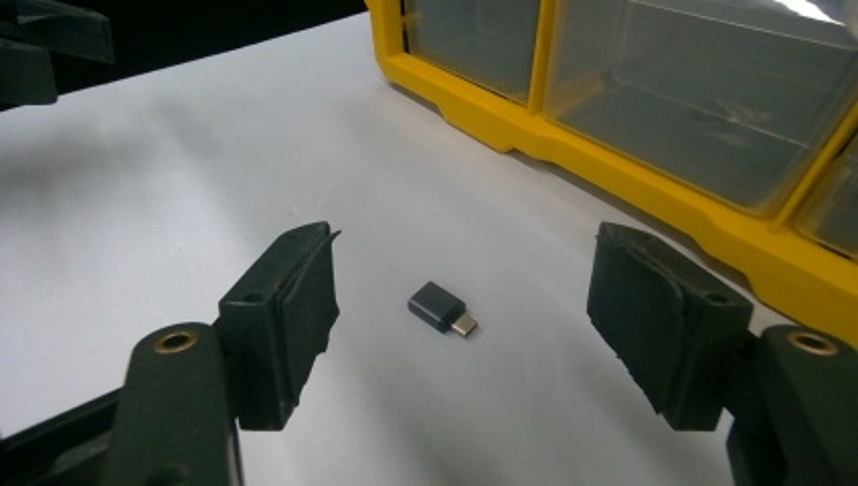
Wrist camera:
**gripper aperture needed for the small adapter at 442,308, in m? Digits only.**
0.015

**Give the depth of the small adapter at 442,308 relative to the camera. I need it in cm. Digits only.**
17.1

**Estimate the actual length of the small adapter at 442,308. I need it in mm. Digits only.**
25

